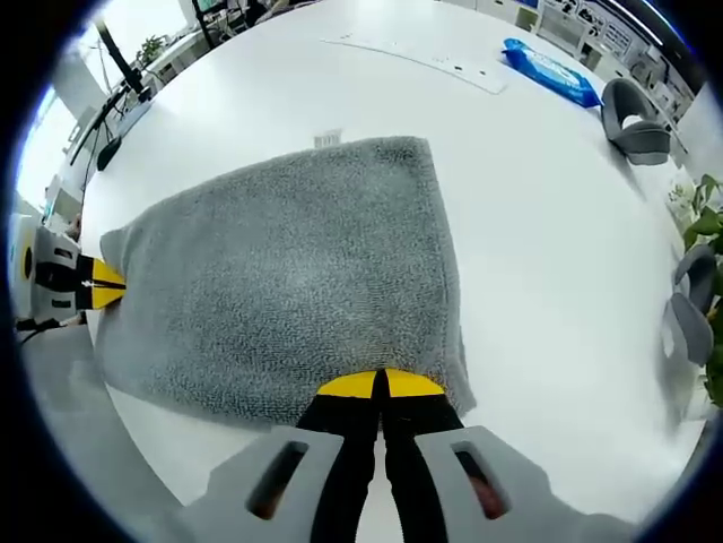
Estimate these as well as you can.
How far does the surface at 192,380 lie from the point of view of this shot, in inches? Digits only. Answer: 4.2
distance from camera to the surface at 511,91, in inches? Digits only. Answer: 7.8
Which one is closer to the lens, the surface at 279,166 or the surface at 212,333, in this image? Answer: surface at 212,333
